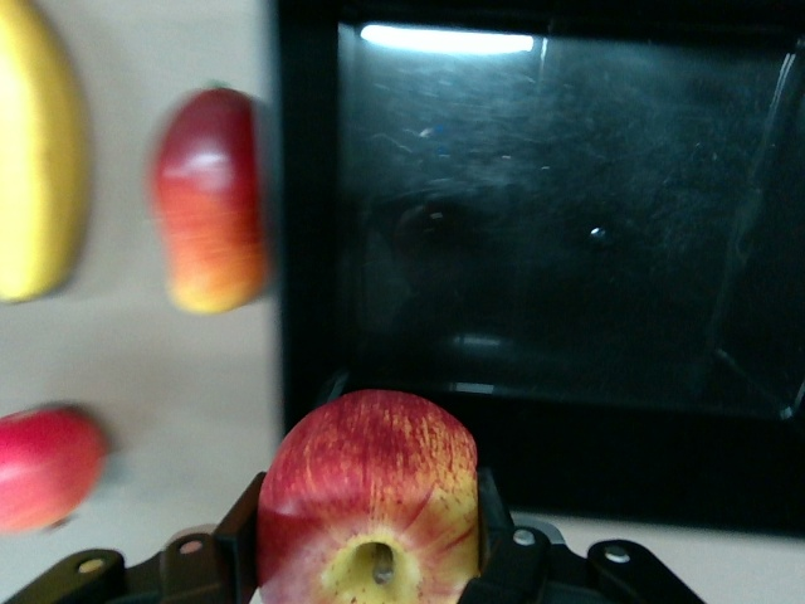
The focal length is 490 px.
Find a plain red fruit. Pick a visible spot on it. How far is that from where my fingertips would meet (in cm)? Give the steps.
Where the fingertips would meet: pixel (375, 491), depth: about 16.4 cm
Plain red fruit: pixel (44, 467), depth: about 30.5 cm
Forward = object depth - fingertip depth = 30.5 - 16.4 = 14.1 cm
Right of the fingertips: about -21.8 cm
Down from the fingertips: about 3.9 cm
Distance = sqrt(forward^2 + right^2 + down^2) = sqrt(14.1^2 + (-21.8)^2 + 3.9^2) = 26.3 cm
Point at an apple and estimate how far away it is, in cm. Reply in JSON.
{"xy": [370, 497], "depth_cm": 12.9}
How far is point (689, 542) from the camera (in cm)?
36.1
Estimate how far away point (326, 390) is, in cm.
29.2
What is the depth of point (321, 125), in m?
0.238
